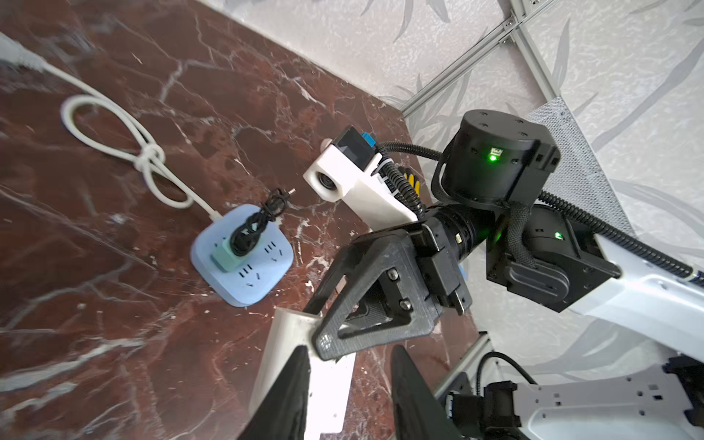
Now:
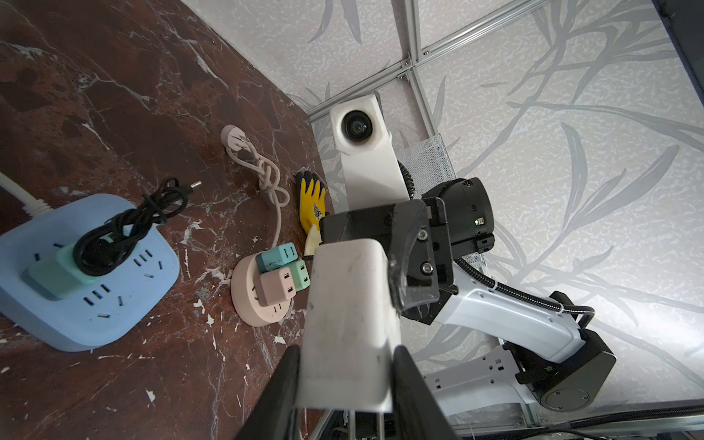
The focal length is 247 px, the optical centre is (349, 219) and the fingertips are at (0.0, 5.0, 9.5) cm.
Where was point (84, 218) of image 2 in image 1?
[236, 220]
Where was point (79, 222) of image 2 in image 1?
[234, 223]
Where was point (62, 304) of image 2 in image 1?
[229, 275]
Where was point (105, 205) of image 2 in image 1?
[246, 211]
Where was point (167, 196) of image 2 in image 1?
[274, 202]
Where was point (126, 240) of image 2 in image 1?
[254, 233]
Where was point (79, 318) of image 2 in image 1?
[237, 284]
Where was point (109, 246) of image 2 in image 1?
[245, 237]
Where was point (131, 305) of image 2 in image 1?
[264, 279]
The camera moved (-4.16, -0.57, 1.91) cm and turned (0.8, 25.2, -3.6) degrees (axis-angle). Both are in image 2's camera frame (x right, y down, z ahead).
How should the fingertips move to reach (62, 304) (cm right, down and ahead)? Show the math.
In image 1: (229, 275)
Lens distortion: small
Corrected for the turn = (229, 275) rotated by (-0.8, -25.2, 3.6) degrees = (36, 289)
Parallax in x = 36 - 62 = -26 px
Pixels from centre = 36 - 349 = -313 px
Depth = (focal length · move right - pixels from centre · move ahead) / parallax = (247 · (-4.16) - (-313) · 1.91) / (-26) = (-1027.52 - (-597.83)) / (-26) = -429.69 / (-26) = 16.5 cm
Right of the camera ≈ -19.3 cm
Down from the camera ≈ 5.4 cm
From the fingertips = (right, down, depth) - fingertips = (-19.3, 5.4, 16.5) - (0.0, 5.0, 9.5) = (-19.3, 0.4, 7.0) cm
Would closing now pinch that exact spot? no
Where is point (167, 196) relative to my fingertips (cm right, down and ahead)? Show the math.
In image 1: (274, 202)
Lens distortion: small
Corrected for the turn = (274, 202) rotated by (-0.8, -25.2, 3.6) degrees = (128, 191)
Parallax in x = 128 - 167 = -39 px
Pixels from centre = 128 - 349 = -221 px
Depth = (focal length · move right - pixels from centre · move ahead) / parallax = (247 · (-4.16) - (-221) · 1.91) / (-39) = (-1027.52 - (-422.11)) / (-39) = -605.41 / (-39) = 15.5 cm
Right of the camera ≈ -11.5 cm
Down from the camera ≈ -1.3 cm
From the fingertips = (right, down, depth) - fingertips = (-11.5, -1.3, 15.5) - (0.0, 5.0, 9.5) = (-11.5, -6.3, 6.0) cm
Would closing now pinch that exact spot? no
